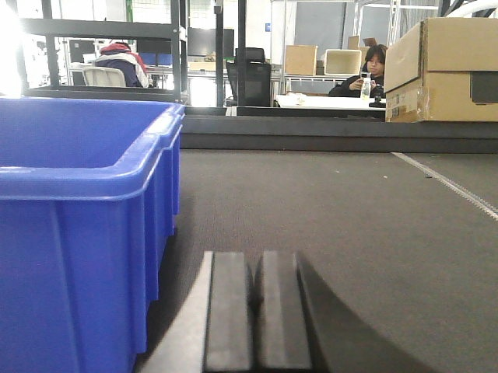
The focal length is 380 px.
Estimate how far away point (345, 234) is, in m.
0.54
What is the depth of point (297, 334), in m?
0.08
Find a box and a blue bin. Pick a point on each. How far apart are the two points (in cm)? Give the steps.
Box: pixel (434, 81), depth ≈ 98.7 cm
Blue bin: pixel (61, 228), depth ≈ 22.2 cm
Offset in the image plane ≈ 63.8 cm
Depth offset = 98.7 - 22.2 = 76.5 cm
Distance = sqrt(offset in the image plane^2 + depth offset^2) = sqrt(63.8^2 + 76.5^2) = 99.6 cm
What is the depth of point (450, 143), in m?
1.03
